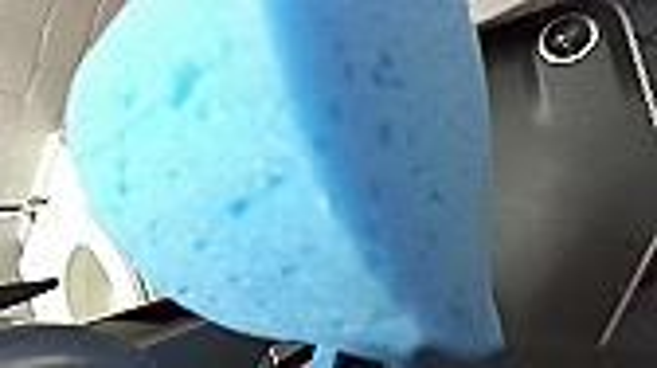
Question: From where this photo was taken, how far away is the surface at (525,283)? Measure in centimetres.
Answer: ~37.2 centimetres.

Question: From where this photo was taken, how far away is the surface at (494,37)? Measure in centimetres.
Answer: ~41.1 centimetres.

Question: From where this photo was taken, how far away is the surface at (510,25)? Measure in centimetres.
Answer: ~40.2 centimetres.

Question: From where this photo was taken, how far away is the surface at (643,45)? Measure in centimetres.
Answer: ~35.9 centimetres.

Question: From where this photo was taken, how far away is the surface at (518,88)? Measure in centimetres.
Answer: ~39.2 centimetres.

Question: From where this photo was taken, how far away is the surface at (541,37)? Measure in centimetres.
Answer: ~38.1 centimetres.

